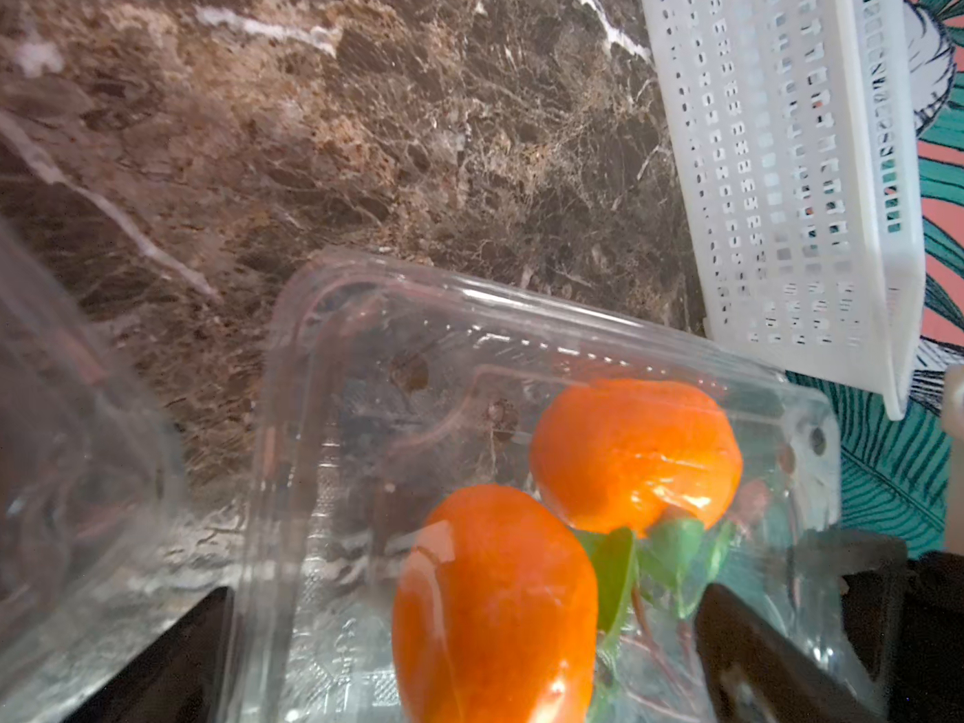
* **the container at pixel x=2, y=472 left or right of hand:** Left.
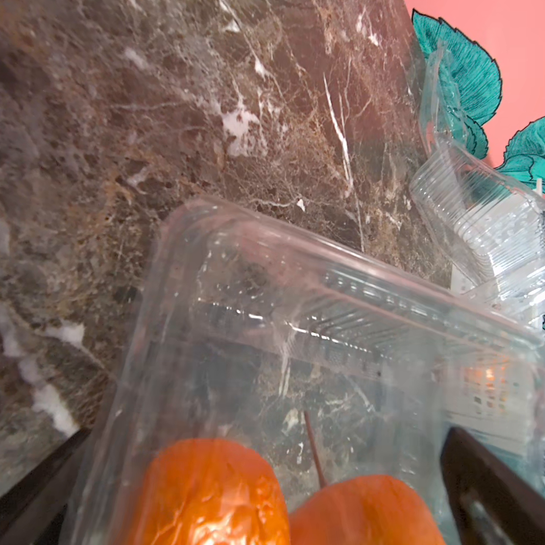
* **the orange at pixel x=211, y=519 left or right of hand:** Left.
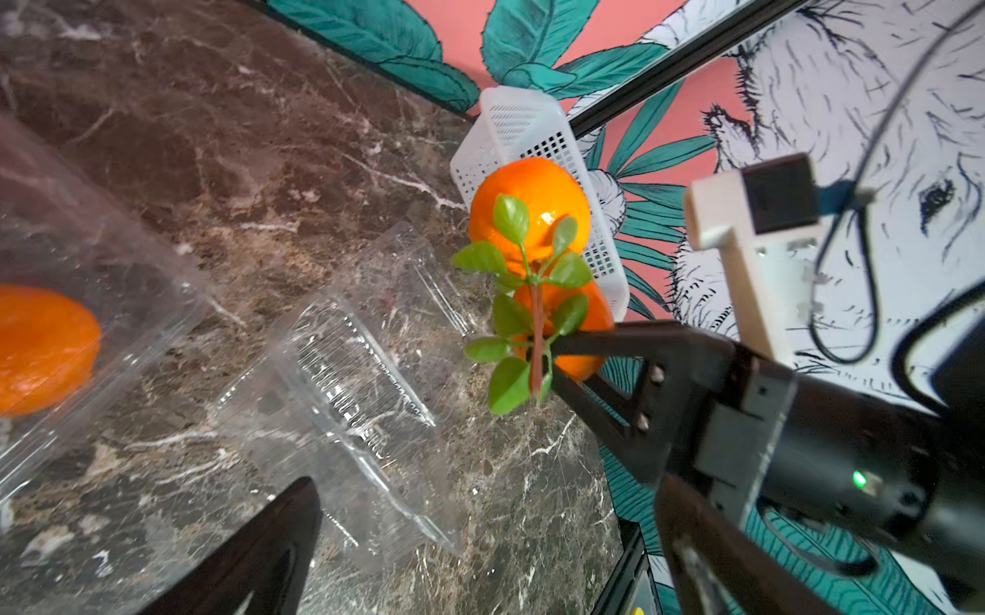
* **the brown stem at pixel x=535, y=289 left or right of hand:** Right.
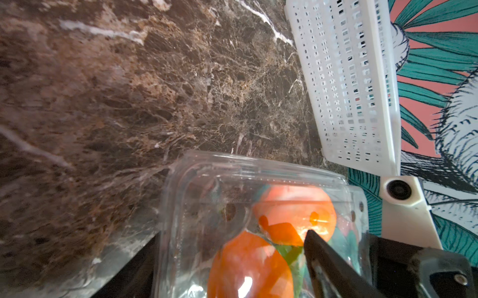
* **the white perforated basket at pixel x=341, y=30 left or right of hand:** Right.
